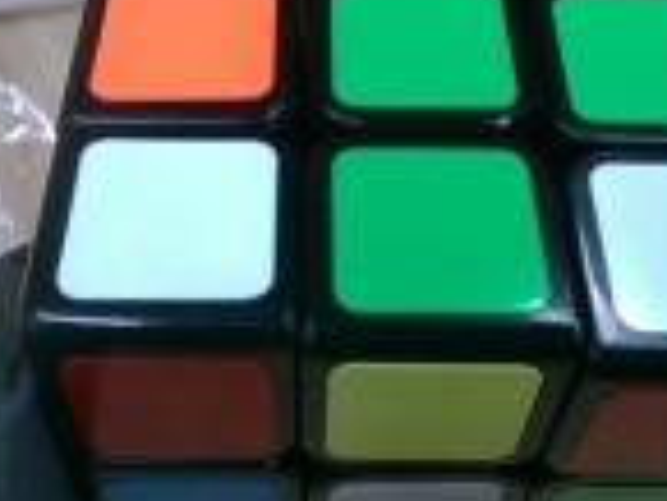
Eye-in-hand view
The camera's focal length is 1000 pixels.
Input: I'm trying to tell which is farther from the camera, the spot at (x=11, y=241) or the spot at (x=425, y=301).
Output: the spot at (x=11, y=241)
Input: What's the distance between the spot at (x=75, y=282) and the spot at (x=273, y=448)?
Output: 0.8 inches
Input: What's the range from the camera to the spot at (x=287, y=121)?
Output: 3.1 inches
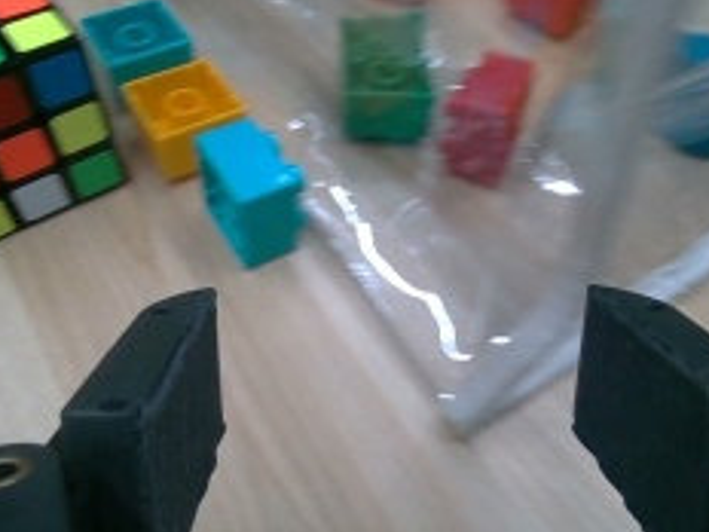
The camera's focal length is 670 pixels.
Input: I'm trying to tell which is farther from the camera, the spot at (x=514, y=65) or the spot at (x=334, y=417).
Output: the spot at (x=514, y=65)
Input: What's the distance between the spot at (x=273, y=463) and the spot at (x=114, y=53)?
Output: 6.3 inches
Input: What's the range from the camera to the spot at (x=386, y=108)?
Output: 9.2 inches
